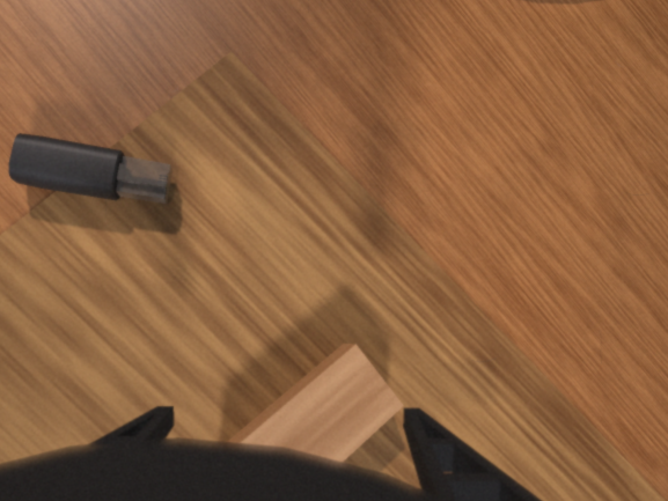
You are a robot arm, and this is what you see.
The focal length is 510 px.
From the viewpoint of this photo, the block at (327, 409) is 15.8 cm away.
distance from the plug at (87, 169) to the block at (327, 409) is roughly 10.4 cm
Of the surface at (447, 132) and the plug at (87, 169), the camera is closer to the plug at (87, 169).
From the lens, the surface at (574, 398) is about 19.6 cm away.
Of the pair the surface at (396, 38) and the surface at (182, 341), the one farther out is the surface at (396, 38).
